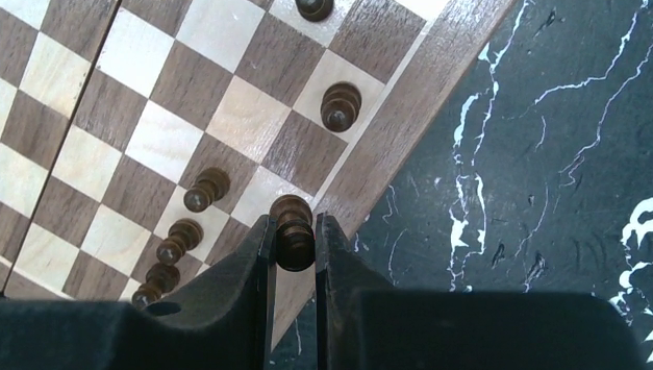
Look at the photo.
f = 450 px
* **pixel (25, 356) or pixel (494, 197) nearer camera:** Pixel (25, 356)
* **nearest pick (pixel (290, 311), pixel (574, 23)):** Pixel (574, 23)
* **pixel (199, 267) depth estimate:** 23.1 cm
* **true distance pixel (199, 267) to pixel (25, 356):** 20.6 cm
